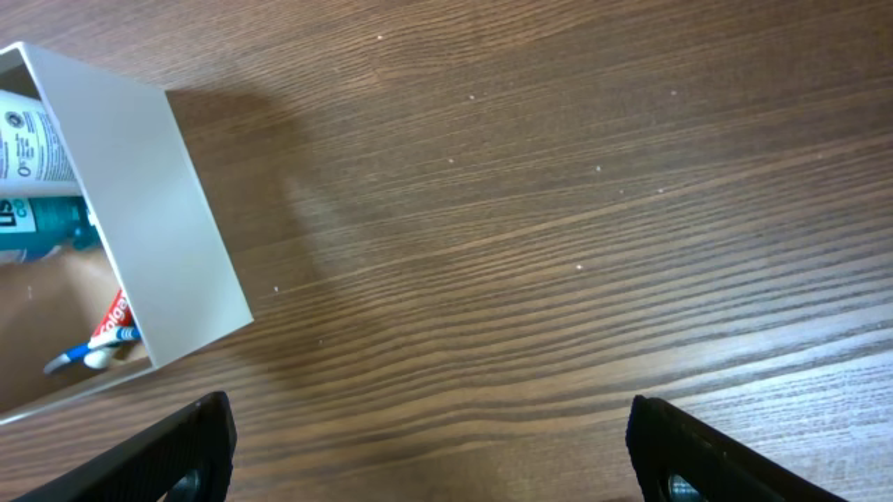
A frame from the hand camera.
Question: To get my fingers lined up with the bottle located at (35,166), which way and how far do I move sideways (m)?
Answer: Looks like 0.214m to the left.

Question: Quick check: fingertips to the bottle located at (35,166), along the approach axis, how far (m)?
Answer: Roughly 0.159m.

